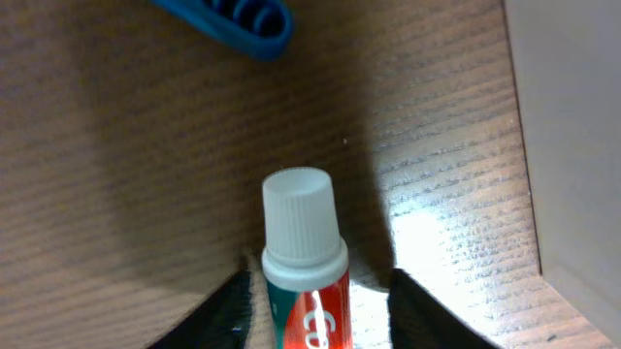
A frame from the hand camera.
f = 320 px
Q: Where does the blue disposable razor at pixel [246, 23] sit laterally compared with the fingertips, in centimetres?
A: 1.3 left
